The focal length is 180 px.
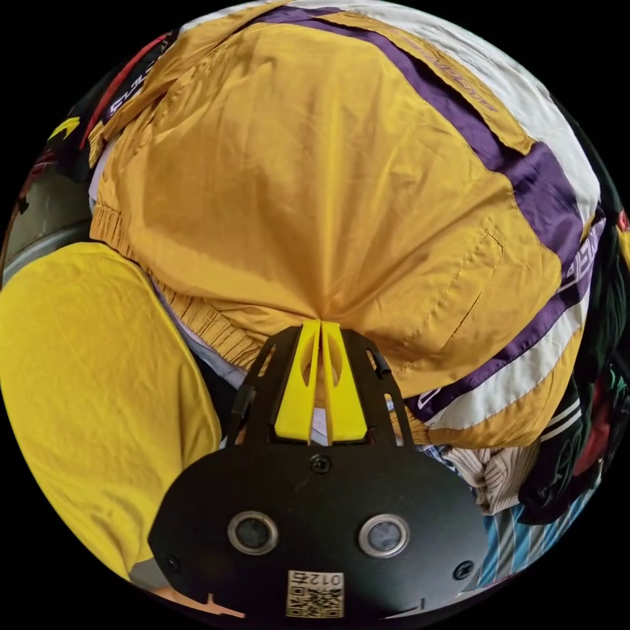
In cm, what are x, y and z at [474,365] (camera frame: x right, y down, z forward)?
(13.3, 3.8, 11.7)

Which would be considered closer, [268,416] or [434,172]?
[268,416]

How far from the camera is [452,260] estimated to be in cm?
11.1

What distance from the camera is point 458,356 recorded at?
11.9 cm

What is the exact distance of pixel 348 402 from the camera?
6.8 cm

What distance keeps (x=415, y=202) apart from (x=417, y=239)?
2.7 cm

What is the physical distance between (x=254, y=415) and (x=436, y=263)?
14.5 cm

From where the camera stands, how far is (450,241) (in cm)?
10.9

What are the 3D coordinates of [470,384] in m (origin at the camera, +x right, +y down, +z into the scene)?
(0.176, 0.074, 0.159)

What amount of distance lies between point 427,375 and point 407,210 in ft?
0.421

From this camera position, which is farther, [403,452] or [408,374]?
[408,374]

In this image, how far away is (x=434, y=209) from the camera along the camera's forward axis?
0.103 metres

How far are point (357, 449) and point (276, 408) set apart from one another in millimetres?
34

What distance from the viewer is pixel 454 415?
164 mm

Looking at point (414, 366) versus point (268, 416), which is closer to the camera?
point (268, 416)

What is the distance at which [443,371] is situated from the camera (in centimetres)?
12.7

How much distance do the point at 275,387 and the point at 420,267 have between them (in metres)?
0.122

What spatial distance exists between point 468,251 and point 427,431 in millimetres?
227

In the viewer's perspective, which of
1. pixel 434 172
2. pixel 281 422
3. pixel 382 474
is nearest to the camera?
pixel 382 474

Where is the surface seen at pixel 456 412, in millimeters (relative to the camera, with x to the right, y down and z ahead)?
(165, 109, 163)

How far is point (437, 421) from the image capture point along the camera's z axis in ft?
0.602

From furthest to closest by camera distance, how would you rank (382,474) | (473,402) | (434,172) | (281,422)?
1. (473,402)
2. (434,172)
3. (281,422)
4. (382,474)

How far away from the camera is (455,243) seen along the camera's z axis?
0.356 feet
